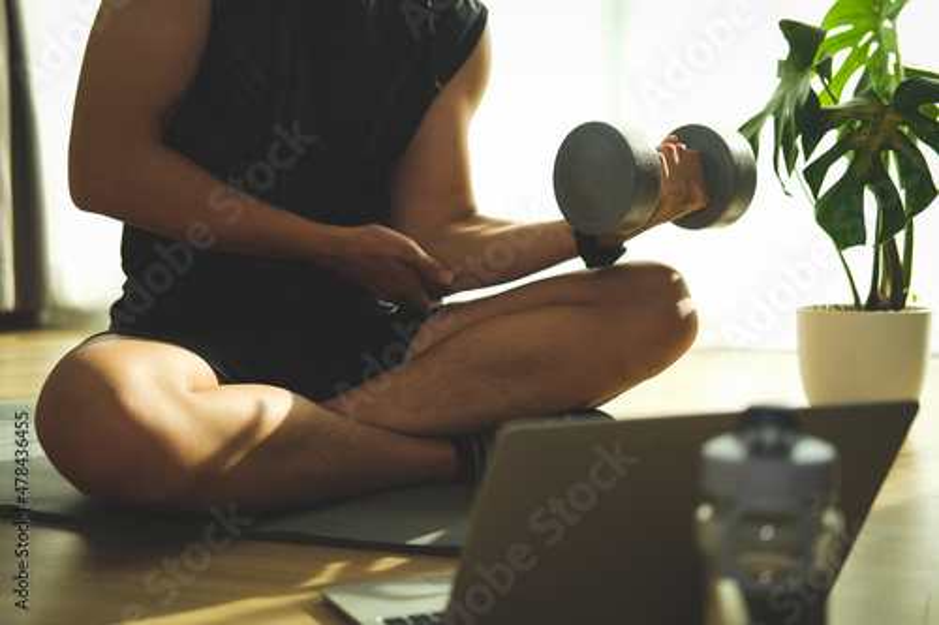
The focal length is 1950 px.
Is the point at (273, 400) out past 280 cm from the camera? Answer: nope
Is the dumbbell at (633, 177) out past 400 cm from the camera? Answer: nope
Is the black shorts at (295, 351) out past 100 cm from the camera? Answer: yep
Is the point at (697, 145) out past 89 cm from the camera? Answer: yep
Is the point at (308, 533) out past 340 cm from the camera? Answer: nope
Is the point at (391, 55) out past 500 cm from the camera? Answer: nope
